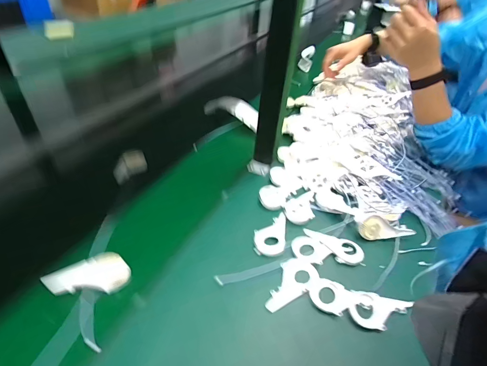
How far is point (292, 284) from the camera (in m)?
0.412
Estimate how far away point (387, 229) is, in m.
0.475
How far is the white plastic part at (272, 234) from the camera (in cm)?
48.0
